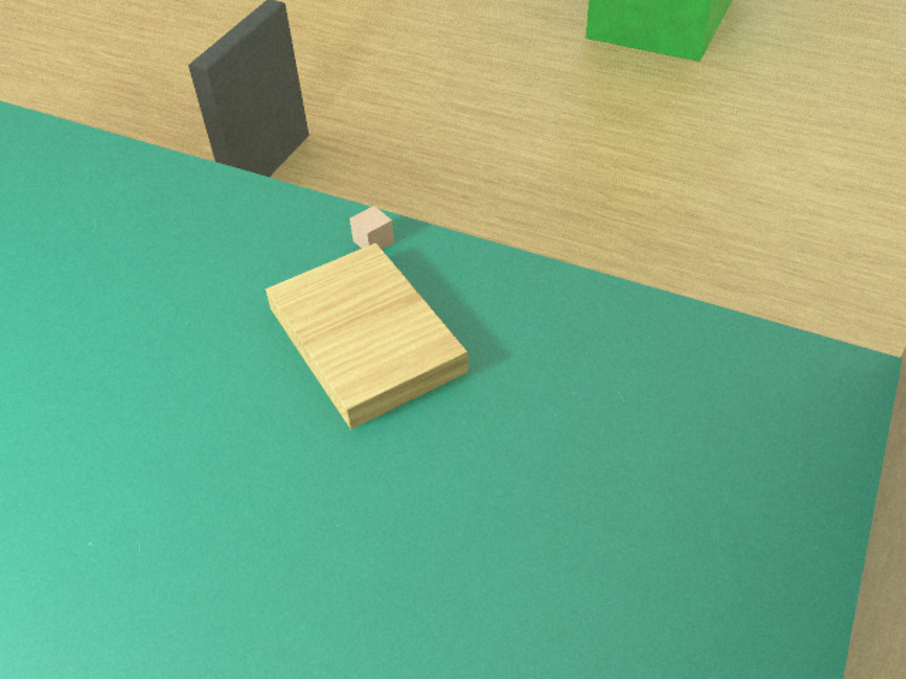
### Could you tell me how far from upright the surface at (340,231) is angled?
Approx. 90°.

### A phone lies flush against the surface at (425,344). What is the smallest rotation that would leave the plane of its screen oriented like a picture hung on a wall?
Approx. 90°.

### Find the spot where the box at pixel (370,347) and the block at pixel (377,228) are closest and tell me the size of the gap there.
Approx. 1.7 centimeters.

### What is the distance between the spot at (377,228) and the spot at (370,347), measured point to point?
Approx. 18.8 centimeters.

